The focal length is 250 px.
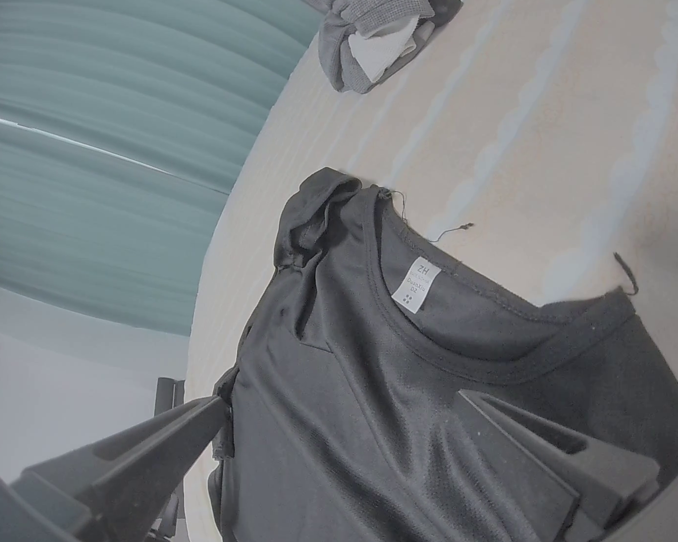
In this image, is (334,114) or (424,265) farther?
(334,114)

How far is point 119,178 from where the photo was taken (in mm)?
1193

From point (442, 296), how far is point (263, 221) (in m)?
0.423

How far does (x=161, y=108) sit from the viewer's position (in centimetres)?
104.9

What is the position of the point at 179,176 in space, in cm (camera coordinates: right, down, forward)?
(-97.0, -58.1, 133.3)

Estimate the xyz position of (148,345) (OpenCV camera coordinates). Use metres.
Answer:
(-1.802, 0.705, 1.995)

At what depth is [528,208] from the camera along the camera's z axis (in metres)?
0.112

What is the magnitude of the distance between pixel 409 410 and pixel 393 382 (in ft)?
0.066

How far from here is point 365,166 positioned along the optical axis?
0.797 ft

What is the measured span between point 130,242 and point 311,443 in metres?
1.998

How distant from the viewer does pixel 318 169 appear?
0.338 meters

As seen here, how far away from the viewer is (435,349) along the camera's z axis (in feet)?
0.438

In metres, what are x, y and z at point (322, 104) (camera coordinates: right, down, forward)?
(-0.029, -0.305, 0.416)

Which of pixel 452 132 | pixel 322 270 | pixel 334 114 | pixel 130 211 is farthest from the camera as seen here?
pixel 130 211

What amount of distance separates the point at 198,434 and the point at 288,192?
15.50 inches

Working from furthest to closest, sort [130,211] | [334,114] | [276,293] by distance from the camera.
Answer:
[130,211] > [334,114] > [276,293]

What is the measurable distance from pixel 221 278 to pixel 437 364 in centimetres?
72.9

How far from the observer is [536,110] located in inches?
4.42

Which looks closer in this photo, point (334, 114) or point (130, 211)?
point (334, 114)

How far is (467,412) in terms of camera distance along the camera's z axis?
8.1 cm

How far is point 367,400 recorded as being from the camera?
0.463ft

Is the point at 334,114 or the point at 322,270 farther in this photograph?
the point at 334,114

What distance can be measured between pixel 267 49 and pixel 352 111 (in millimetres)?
1239
